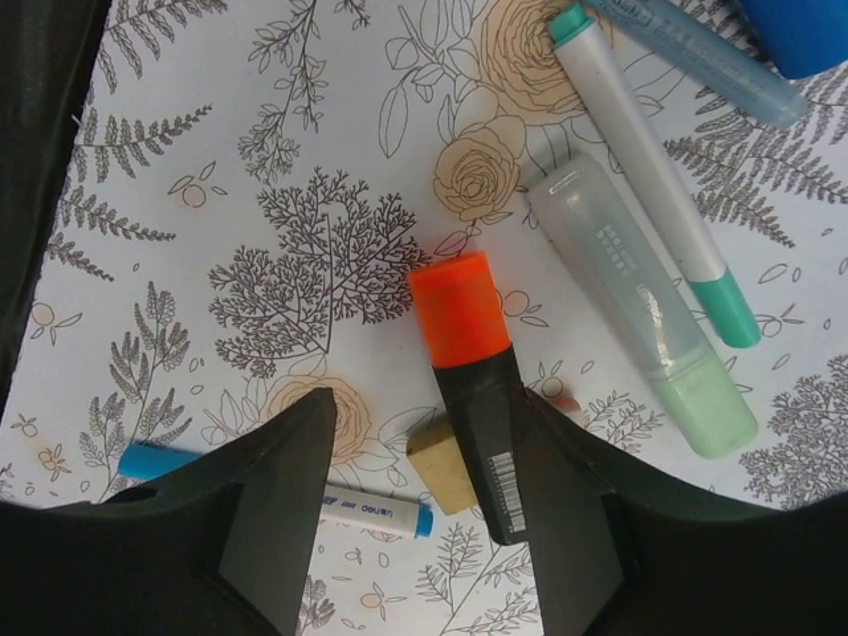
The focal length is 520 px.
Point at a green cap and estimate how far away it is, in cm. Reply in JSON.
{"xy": [702, 398], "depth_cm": 17.3}
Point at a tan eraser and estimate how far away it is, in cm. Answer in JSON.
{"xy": [433, 453], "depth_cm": 18.9}
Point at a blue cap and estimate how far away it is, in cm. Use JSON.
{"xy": [802, 33], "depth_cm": 12.9}
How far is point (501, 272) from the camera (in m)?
0.176
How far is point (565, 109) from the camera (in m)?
0.156
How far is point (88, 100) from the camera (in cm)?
15.5
